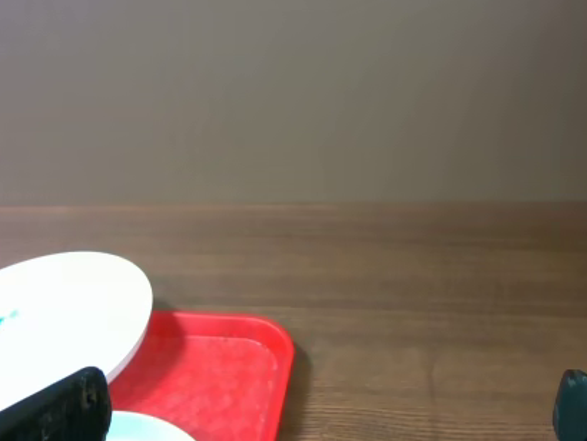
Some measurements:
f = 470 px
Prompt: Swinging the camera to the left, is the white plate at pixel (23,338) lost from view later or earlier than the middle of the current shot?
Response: Later

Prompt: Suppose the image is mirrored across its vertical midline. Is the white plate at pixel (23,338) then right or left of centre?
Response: Right

